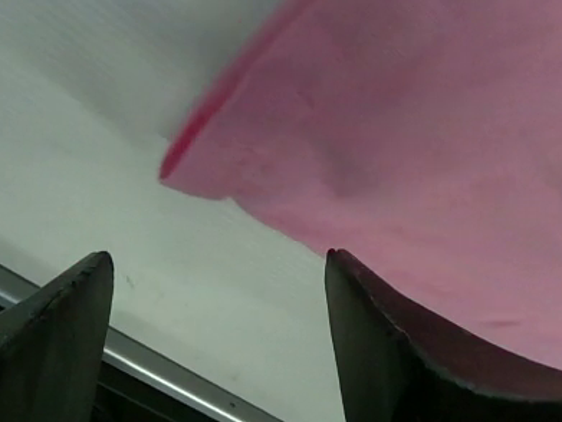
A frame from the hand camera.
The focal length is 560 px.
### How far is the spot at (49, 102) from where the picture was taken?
Roughly 16.4 centimeters.

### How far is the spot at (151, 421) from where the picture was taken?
Roughly 27.0 centimeters.

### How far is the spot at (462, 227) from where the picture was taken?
Roughly 17.3 centimeters.

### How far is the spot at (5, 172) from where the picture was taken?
Roughly 18.8 centimeters.

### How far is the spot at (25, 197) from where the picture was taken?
Roughly 19.5 centimeters.

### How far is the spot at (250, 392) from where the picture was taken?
Roughly 26.3 centimeters.

